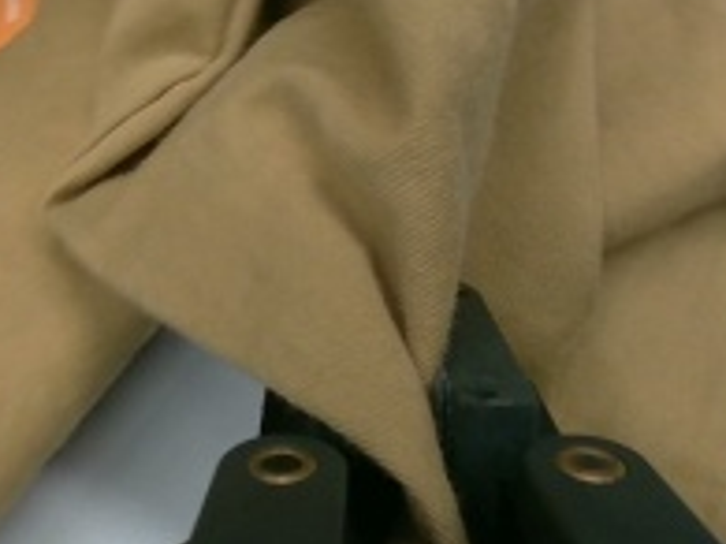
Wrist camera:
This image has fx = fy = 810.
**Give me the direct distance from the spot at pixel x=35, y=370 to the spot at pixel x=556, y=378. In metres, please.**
0.068

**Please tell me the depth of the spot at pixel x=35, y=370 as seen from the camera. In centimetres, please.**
10.2

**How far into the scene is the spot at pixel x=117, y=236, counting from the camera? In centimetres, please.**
9.7

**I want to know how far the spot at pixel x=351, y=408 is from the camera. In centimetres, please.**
7.8

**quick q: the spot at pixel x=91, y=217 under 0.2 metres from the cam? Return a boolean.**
true

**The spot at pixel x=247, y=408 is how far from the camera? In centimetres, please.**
10.5

